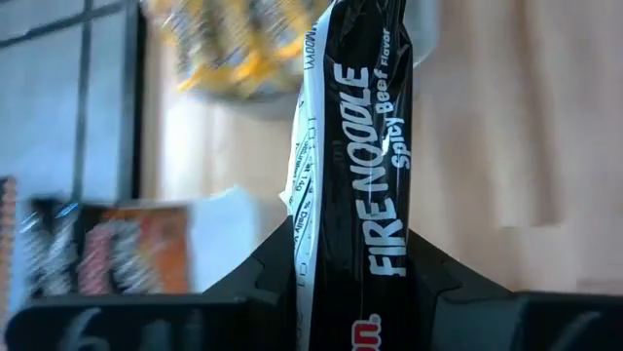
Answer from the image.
closest to lens, pixel column 116, row 152 or pixel column 237, row 59 = Pixel column 237, row 59
closest to lens, pixel column 164, row 38 or pixel column 166, row 262 = Pixel column 166, row 262
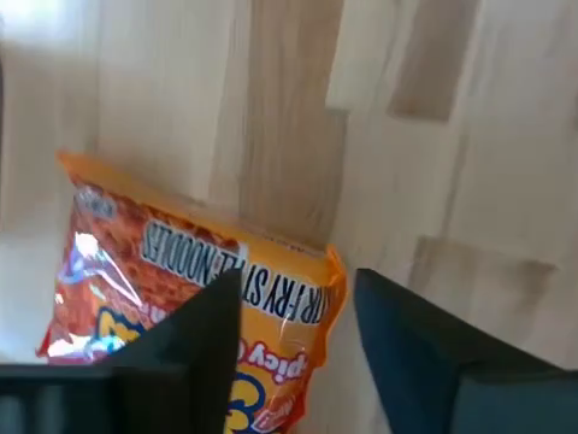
closest to lens, pixel column 571, row 87 or pixel column 190, row 41 = Pixel column 571, row 87
closest to lens, pixel column 556, row 198 or pixel column 236, row 58 = Pixel column 556, row 198
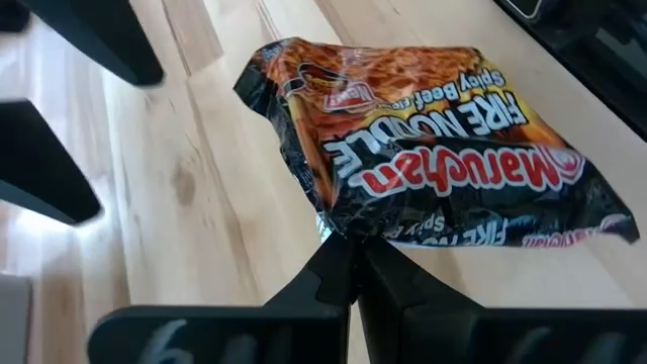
closest to lens, pixel column 334, row 343 or pixel column 224, row 268 = Pixel column 334, row 343
closest to lens, pixel column 130, row 44 or pixel column 254, row 279 = Pixel column 130, row 44
